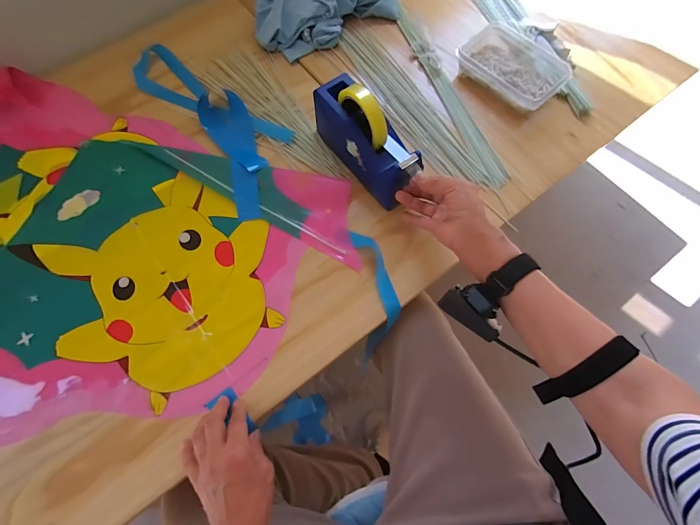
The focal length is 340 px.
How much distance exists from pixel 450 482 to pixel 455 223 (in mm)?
310

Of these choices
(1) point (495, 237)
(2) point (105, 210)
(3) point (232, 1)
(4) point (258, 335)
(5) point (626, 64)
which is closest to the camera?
(1) point (495, 237)

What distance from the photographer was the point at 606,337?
30.2 cm

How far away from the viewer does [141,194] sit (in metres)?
0.555

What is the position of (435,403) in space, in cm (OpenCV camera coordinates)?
(11.5, 19.0, 45.0)

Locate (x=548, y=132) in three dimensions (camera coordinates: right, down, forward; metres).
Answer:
(0.349, -0.228, 0.591)

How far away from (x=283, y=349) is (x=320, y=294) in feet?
0.311

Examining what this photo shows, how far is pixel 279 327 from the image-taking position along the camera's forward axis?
1.595ft

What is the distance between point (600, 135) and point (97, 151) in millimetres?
875

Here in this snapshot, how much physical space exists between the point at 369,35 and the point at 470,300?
0.593 meters

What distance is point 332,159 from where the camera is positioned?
570mm

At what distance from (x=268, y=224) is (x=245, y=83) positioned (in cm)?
29.6

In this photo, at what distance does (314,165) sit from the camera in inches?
22.55

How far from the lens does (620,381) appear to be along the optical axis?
0.284 meters

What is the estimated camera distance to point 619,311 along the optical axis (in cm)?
98.3

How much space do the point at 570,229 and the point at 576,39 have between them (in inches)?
22.04

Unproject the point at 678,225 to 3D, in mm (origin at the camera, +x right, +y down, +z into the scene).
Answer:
(1056, -118, 1079)

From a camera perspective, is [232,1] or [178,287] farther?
[232,1]

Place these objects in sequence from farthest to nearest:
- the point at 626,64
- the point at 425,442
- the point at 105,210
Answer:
the point at 626,64
the point at 105,210
the point at 425,442

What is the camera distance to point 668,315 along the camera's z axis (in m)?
0.976

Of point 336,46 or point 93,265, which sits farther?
point 336,46

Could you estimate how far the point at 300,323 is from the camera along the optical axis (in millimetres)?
486

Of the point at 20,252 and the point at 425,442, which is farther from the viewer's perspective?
the point at 20,252
